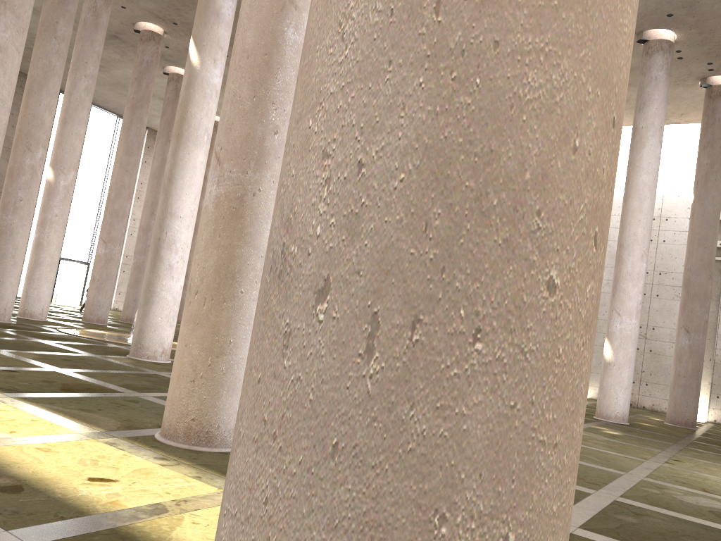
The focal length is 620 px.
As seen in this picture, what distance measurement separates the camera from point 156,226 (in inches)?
504

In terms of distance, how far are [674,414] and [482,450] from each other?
1956 cm

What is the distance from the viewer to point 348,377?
115cm

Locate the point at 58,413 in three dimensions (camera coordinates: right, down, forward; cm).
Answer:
(-310, 146, 639)

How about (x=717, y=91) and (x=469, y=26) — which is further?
(x=717, y=91)

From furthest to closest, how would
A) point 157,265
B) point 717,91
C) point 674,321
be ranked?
1. point 674,321
2. point 717,91
3. point 157,265

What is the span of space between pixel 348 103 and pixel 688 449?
13.8 meters

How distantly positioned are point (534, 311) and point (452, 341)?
6.9 inches

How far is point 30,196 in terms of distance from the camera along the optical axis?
16.1m

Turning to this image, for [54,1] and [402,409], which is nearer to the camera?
[402,409]

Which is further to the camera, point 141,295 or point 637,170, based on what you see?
point 637,170

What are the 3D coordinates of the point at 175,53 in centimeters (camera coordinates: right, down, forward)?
(-711, -833, 2401)

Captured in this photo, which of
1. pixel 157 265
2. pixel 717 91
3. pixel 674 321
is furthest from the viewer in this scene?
pixel 674 321

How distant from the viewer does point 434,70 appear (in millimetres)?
1185

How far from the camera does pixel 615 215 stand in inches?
984

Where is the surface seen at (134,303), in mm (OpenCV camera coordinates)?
(-8941, 1321, 24662)

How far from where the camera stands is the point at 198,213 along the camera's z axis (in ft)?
101

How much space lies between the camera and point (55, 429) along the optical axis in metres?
5.71

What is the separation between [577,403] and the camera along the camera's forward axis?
1.28 metres

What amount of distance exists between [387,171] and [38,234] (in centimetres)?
1977

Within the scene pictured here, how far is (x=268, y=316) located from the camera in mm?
1324

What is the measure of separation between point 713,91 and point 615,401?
33.3ft

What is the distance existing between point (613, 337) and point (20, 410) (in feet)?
46.5
